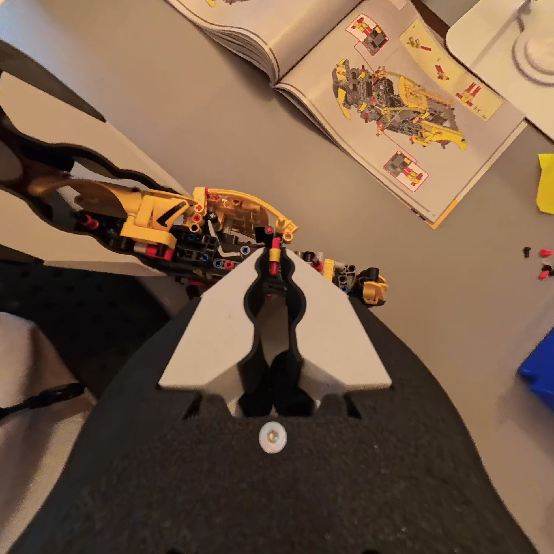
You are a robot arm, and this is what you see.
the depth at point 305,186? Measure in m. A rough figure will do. It's 0.28 m away.
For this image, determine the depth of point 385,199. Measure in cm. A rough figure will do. Approximately 28 cm.
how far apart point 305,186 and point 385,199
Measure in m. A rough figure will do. I get 0.10 m.
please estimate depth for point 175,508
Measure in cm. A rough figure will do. 4 cm or so.
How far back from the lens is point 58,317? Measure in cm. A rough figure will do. That's 24 cm.
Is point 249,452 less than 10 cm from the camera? Yes.
